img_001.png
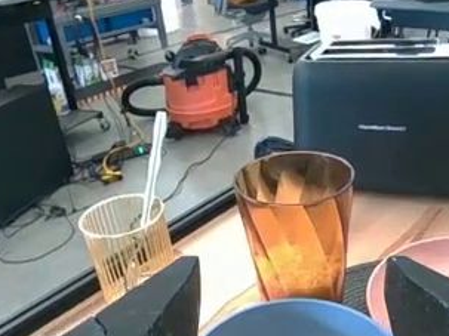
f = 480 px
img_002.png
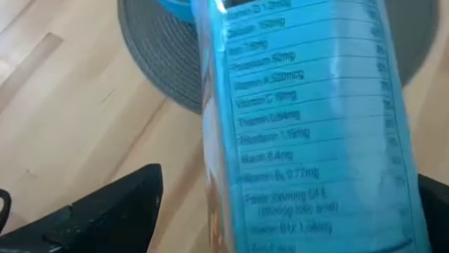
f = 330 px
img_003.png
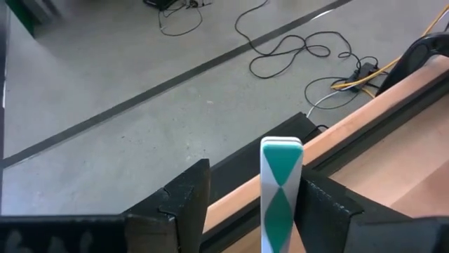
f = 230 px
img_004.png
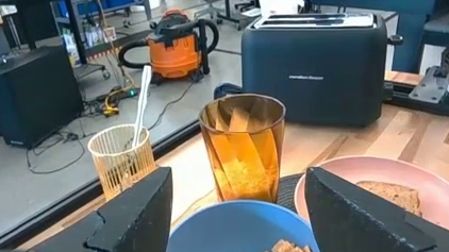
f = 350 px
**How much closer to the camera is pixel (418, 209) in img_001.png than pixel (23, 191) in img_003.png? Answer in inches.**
27.6 in

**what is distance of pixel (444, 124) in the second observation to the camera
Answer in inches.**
approx. 12.0 in

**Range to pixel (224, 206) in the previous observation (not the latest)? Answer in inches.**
approx. 8.7 in

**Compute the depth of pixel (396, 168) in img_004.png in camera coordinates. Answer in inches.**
approx. 18.9 in

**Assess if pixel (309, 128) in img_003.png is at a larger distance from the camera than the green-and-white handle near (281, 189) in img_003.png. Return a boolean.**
true

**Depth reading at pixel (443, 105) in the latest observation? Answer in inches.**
approx. 24.8 in

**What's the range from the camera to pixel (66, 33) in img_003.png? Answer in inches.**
approx. 81.8 in

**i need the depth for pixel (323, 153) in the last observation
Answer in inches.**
approx. 22.2 in

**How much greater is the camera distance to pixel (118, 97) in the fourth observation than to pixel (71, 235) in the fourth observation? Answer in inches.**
approx. 118.7 in

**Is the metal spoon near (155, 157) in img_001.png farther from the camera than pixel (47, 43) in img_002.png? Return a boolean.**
true

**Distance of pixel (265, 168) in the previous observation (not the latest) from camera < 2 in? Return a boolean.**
false

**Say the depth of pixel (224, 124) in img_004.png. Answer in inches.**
approx. 15.8 in

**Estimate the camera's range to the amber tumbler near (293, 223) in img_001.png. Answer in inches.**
approx. 13.3 in

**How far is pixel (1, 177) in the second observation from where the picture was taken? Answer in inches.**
approx. 12.7 in

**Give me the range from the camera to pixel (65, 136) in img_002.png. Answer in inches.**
approx. 13.1 in

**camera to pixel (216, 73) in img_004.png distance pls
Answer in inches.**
approx. 133.0 in

